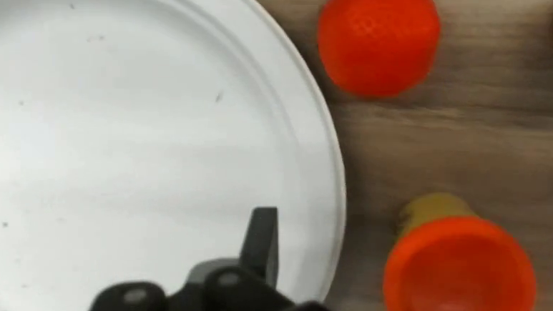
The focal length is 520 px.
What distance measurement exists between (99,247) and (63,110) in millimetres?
65

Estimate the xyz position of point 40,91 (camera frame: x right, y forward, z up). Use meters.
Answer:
(-0.102, 0.238, 0.028)

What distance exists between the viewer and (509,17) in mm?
202

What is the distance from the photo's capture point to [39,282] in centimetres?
26.1

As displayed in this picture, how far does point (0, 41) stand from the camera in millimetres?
233

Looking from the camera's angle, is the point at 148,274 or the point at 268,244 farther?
the point at 148,274

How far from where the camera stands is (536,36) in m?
0.20

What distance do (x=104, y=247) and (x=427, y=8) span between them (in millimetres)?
179

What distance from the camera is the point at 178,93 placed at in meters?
0.23

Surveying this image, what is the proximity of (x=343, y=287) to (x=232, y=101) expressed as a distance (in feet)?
0.33

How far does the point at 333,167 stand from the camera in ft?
0.69

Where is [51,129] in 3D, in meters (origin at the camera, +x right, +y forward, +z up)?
(-0.099, 0.241, 0.011)

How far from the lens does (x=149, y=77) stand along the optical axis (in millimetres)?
229

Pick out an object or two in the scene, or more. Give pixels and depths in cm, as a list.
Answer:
- orange-lidded yellow jar [461, 280]: 16.3 cm
- bare white plate [96, 108]: 23.6 cm

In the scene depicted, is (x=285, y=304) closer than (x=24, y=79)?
Yes

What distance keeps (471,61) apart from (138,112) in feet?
0.47

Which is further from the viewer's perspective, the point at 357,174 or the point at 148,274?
the point at 148,274

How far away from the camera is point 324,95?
22.1 cm
